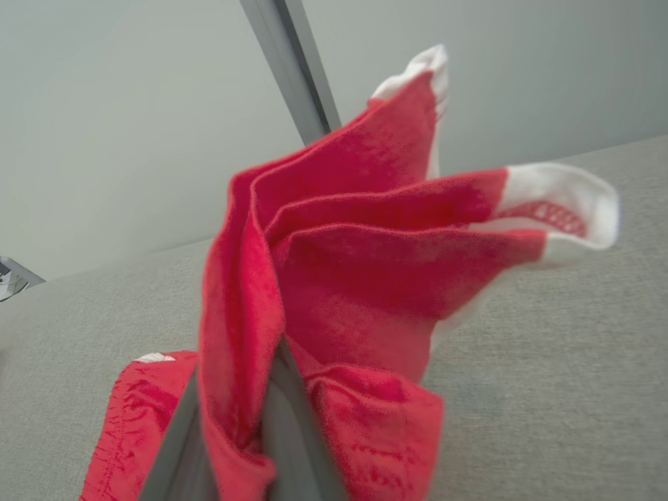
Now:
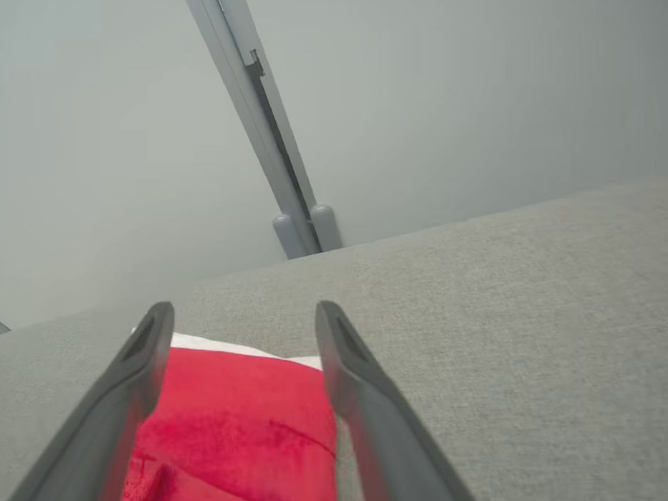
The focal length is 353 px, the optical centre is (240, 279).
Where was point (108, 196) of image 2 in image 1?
[120, 140]
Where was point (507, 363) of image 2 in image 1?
[564, 350]
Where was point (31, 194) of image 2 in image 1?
[40, 141]
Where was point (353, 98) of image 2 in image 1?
[394, 11]
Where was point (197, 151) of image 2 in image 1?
[212, 85]
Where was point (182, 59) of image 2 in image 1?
out of view
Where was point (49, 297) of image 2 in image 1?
[72, 245]
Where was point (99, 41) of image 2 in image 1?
out of view
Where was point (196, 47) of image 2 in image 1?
out of view
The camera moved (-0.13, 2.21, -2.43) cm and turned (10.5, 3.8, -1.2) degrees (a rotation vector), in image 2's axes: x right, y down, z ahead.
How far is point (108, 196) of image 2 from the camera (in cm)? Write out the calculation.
Same point in image 1: (120, 140)
Lens distortion: small
With the camera's turn undone = (120, 140) rotated by (-10.5, -3.8, 1.2) degrees = (103, 205)
Shift in y = 205 - 196 = 9 px, too small to triangulate
Estimated depth ≈ 67.8 cm
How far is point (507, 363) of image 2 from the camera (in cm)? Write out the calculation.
Same point in image 1: (564, 350)
Lens distortion: too large to triangulate
Estimated depth ≈ 19.4 cm
